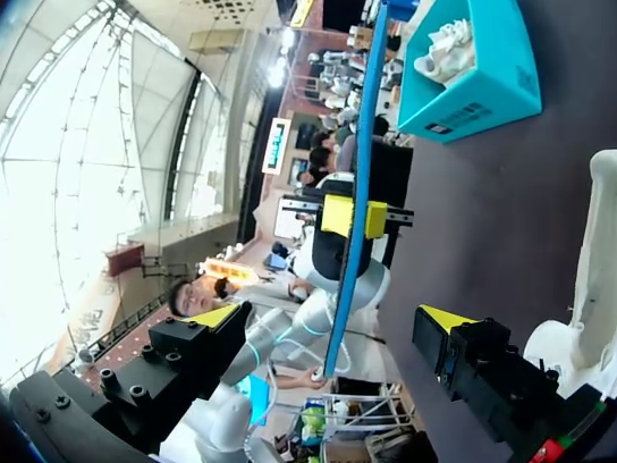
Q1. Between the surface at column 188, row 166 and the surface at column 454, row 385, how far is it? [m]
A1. 6.96

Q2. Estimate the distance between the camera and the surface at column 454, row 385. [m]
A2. 0.06

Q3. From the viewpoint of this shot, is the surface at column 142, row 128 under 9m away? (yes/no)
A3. yes

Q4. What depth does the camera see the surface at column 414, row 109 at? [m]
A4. 0.53

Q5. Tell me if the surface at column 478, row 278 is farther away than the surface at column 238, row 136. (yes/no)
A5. no

